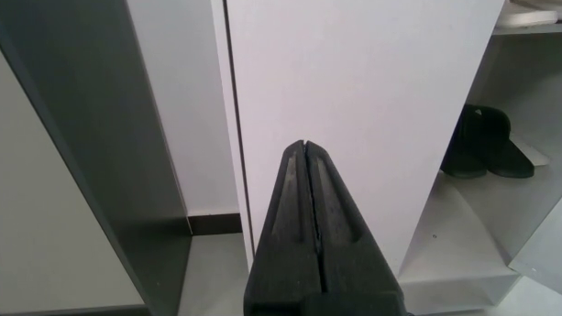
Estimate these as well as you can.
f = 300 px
From where the picture was taken, the spot at (x=381, y=237) is about 0.403 m away.
Looking through the camera, the spot at (x=222, y=256) is about 0.679 m away.
The spot at (x=352, y=158) and the spot at (x=142, y=303) differ in depth, and the closer of them is the spot at (x=352, y=158).
The spot at (x=55, y=104) appears at a camera distance of 0.282 m.
The scene depth at the spot at (x=5, y=123) is 0.271 m.
The range from the camera to the spot at (x=115, y=158) is 0.385 m.
